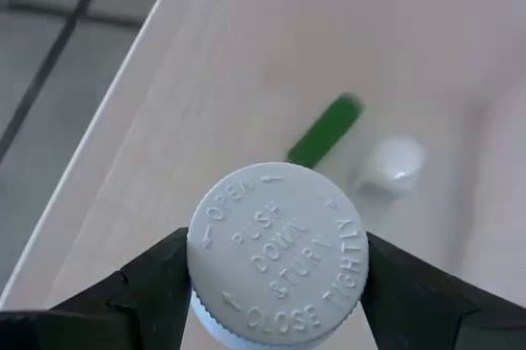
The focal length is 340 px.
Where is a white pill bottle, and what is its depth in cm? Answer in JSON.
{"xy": [277, 254], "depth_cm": 9.4}
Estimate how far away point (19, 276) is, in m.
0.164
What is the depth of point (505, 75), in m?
0.358
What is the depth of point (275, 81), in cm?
42.5
